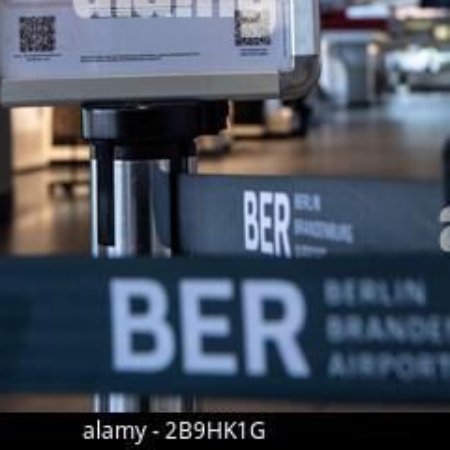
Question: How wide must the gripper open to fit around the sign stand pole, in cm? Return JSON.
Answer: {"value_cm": 6}

